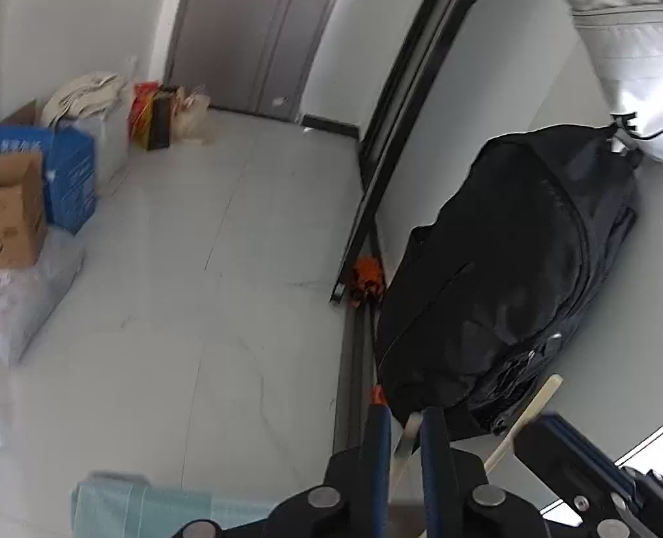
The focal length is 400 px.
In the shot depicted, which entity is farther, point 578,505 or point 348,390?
point 348,390

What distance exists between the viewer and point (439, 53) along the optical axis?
72.9 centimetres

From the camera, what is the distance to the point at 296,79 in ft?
7.05

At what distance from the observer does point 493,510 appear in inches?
2.42

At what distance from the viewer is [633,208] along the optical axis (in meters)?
0.34

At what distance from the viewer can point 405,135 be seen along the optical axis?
84.6 centimetres

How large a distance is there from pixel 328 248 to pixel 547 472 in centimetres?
127.7

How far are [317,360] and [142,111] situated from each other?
1.31 m

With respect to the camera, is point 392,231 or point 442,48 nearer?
point 442,48

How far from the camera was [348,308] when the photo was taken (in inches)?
45.09

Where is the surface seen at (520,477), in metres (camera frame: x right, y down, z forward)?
(0.256, 0.287, 0.458)

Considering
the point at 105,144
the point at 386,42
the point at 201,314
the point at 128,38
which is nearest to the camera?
the point at 201,314

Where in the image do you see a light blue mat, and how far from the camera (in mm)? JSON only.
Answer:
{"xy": [143, 522], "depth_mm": 257}

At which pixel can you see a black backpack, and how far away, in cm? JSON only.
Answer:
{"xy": [508, 281], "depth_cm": 37.7}

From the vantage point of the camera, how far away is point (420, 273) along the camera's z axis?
0.56 m

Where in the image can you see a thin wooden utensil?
[408,444]

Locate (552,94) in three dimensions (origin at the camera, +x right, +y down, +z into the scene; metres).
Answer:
(0.359, -0.315, 0.568)

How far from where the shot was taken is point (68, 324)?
2.799 feet

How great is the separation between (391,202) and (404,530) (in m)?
1.25

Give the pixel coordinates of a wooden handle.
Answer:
(527, 411)

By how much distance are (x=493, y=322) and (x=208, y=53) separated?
2.28m
